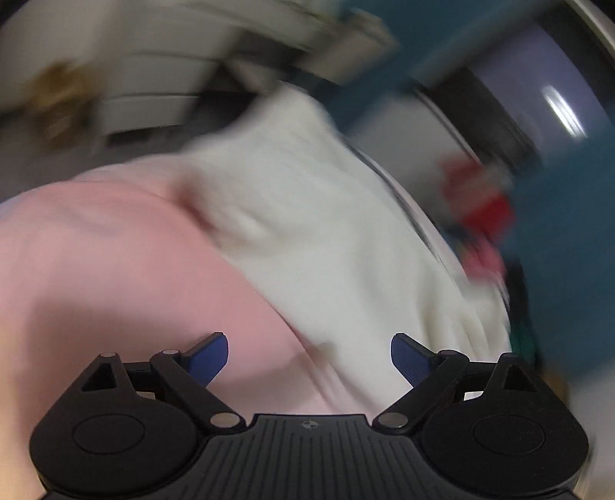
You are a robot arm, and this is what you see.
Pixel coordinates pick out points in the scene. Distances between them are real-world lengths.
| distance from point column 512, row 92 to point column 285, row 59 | 1.5m |
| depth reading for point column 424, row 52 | 1.2m |
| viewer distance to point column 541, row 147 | 1.2m |
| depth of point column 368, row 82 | 1.5m |
